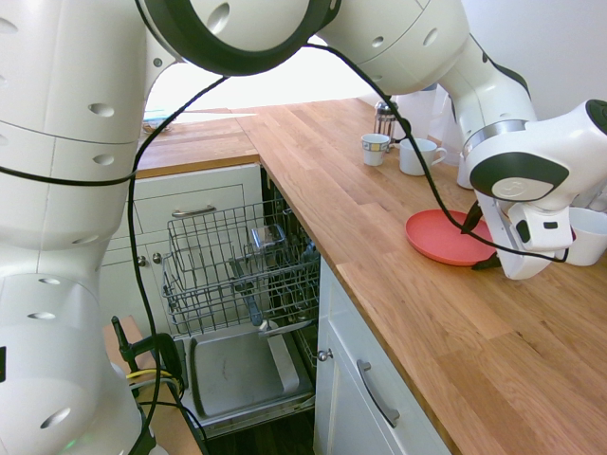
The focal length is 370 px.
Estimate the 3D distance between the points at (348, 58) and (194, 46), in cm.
16.8
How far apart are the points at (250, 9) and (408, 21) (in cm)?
15.2
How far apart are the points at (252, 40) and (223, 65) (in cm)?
2.3
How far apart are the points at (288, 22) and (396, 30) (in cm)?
12.5
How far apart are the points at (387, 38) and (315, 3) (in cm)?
10.8
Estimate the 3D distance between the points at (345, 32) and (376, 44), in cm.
2.6
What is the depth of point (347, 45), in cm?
31.0
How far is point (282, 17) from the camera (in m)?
0.201
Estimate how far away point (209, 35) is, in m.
0.198
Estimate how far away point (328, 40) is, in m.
0.317
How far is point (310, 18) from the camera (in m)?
0.214
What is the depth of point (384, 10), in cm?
27.8
